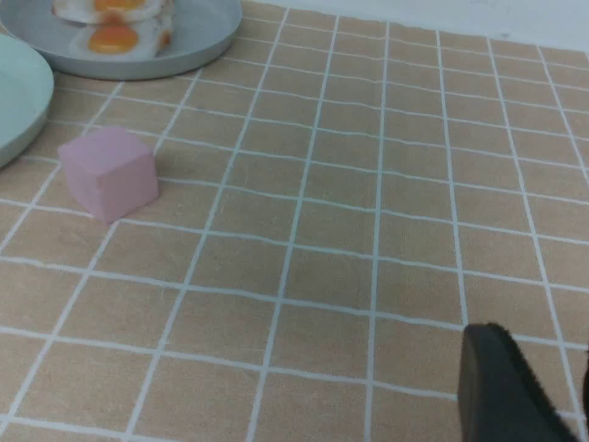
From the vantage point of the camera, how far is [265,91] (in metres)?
0.42

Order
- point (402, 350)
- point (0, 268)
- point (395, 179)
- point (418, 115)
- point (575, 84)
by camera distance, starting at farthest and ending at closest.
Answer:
point (575, 84) → point (418, 115) → point (395, 179) → point (0, 268) → point (402, 350)

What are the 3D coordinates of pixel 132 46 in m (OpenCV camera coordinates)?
(-0.122, -0.132, 0.432)

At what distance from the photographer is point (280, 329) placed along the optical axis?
0.873ft

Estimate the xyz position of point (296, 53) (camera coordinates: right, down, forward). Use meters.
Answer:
(0.002, -0.140, 0.471)

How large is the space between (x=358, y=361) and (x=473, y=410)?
0.17m

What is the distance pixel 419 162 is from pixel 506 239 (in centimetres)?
8.1

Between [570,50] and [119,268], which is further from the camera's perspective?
[570,50]

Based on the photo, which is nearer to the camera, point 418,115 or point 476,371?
point 476,371

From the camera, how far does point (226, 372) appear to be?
0.812 feet

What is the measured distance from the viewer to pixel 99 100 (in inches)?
15.61

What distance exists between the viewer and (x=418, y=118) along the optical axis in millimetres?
413

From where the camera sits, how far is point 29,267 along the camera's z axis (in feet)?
0.93

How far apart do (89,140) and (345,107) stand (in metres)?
0.19

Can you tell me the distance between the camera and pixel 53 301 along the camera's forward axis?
0.885 ft

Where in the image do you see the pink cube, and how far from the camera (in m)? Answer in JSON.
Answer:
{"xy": [107, 170], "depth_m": 0.290}

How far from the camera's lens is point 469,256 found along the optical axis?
0.31 meters

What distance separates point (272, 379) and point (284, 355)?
0.044 ft
